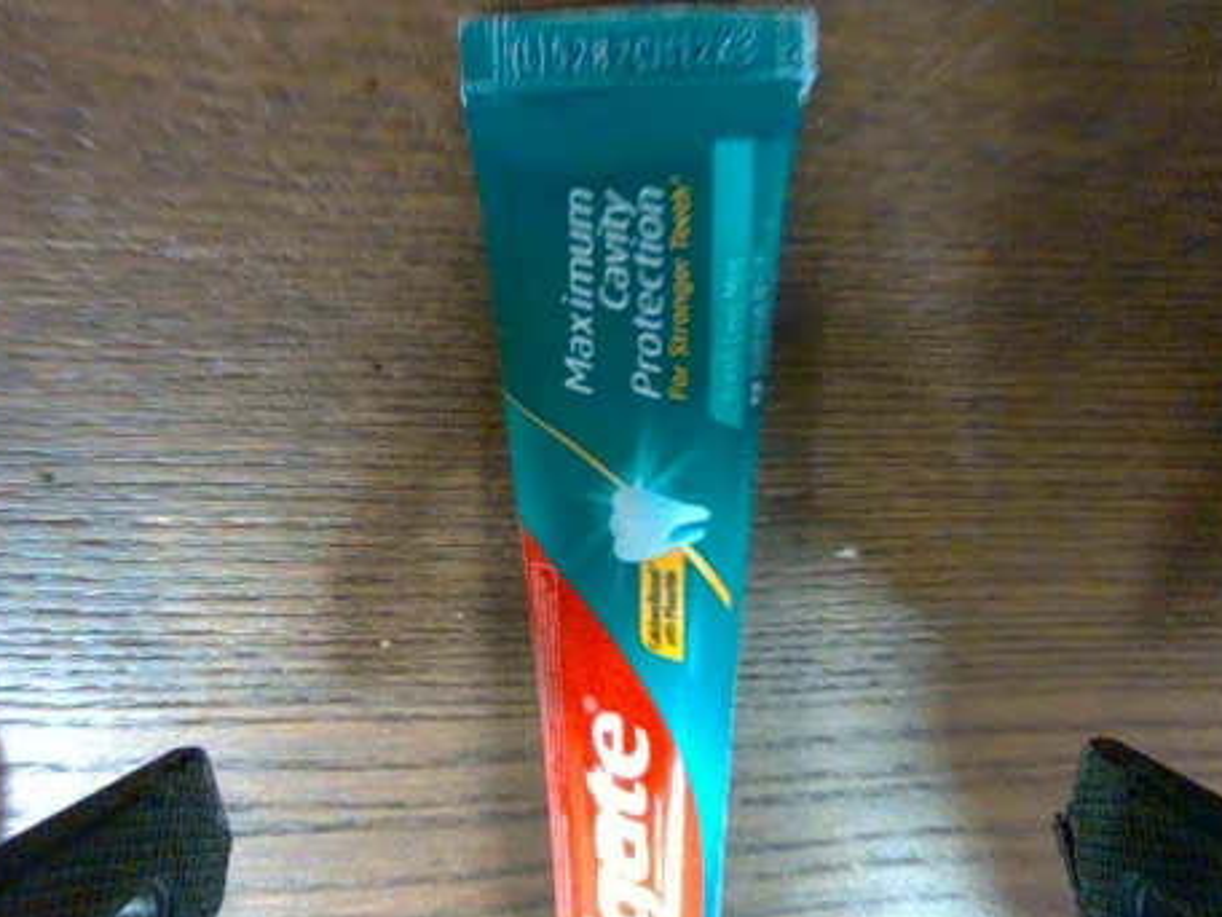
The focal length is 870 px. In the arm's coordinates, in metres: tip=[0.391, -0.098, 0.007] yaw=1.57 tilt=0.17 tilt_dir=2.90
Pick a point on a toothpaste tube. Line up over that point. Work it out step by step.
Toothpaste tube: pixel (636, 103)
Spot straight below the gripper: (647, 792)
Gap right in the picture ≈ -0.001 m
Gap up in the picture ≈ 0.070 m
Picture right, in the arm's axes = (cos(yaw), sin(yaw)) = (cos(1.57), sin(1.57)) = (0.001, 1.000)
Picture up, in the arm's axes = (-sin(yaw), cos(yaw)) = (-1.000, 0.001)
Move = gap right × picture right + gap up × picture up = -0.001 × (0.001, 1.000) + 0.070 × (-1.000, 0.001) = (-0.070, -0.001) m
New position = tip + move = (0.391, -0.098) + (-0.070, -0.001) = (0.321, -0.099) m
Distance to move = √((-0.070)² + (-0.001)²) = 0.070 m
Lined up to begin with (within 0.02 m)? 0.070 ≥ 0.02, so no
